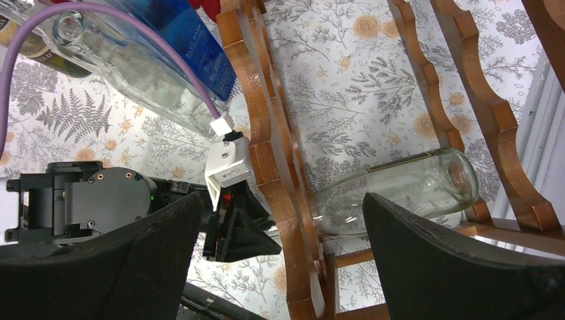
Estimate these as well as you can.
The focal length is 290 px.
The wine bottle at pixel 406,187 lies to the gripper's right.
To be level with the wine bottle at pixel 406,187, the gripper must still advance 4.7 inches.
